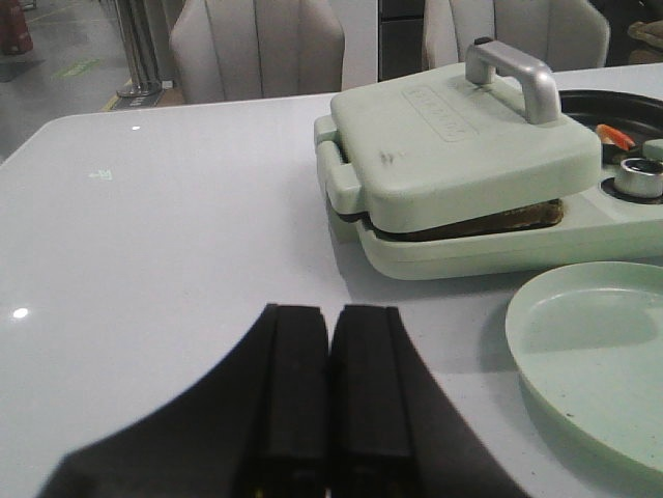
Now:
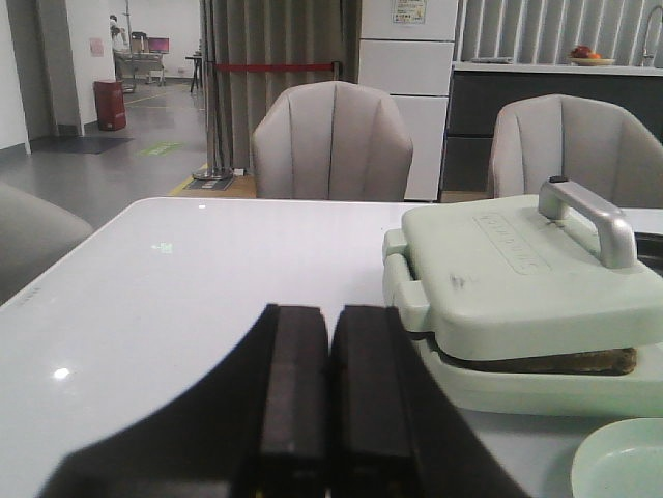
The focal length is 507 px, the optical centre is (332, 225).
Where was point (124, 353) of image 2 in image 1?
[54, 279]
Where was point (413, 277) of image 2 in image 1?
[345, 161]
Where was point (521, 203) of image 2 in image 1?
[449, 73]
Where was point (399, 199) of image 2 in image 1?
[335, 90]
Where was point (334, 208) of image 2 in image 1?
[265, 105]
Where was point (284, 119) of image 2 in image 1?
[201, 16]
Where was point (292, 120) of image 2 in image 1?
[211, 17]
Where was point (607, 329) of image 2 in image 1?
[533, 184]
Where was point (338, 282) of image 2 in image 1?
[274, 180]
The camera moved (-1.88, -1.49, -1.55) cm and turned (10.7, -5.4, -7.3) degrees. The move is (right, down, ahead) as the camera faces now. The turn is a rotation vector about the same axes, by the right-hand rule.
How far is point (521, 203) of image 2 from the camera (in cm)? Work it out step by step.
Same point in image 1: (449, 73)
Lens distortion: small
With the camera's turn undone = (449, 73) rotated by (-10.7, 5.4, 7.3) degrees = (508, 188)
Shift in y = 188 - 203 = -15 px
Pixels from centre = 188 - 225 = -37 px
Depth = (focal length * move down - pixels from centre * move ahead) / shift = (507 * (-1.49) - (-37) * (-1.55)) / (-15) = (-755.43 - 57.35) / (-15) = -812.78 / (-15) = 54.2 cm
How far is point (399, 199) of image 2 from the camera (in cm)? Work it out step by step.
Same point in image 1: (335, 90)
Lens distortion: small
With the camera's turn undone = (335, 90) rotated by (-10.7, 5.4, 7.3) degrees = (393, 191)
Shift in y = 191 - 199 = -8 px, too small to triangulate
Depth ~ 153.1 cm
